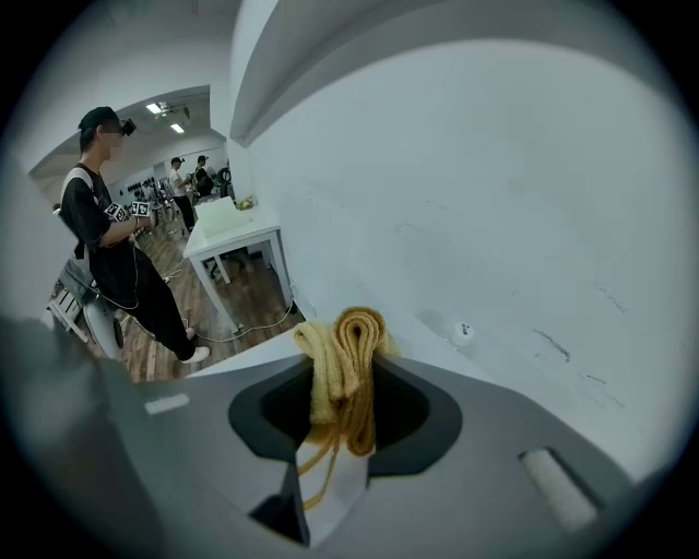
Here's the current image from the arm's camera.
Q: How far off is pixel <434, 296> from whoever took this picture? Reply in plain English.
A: About 0.282 m.
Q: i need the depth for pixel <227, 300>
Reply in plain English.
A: I'd estimate 1.455 m.
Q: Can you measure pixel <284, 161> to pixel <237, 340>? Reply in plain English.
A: It's about 1.323 m.
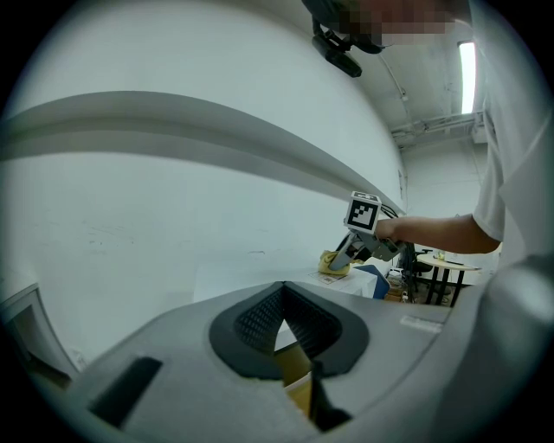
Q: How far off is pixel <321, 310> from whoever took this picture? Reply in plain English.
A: About 0.067 m.
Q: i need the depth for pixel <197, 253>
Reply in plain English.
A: I'd estimate 0.446 m.
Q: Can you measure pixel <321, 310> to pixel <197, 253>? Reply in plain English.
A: It's about 0.511 m.
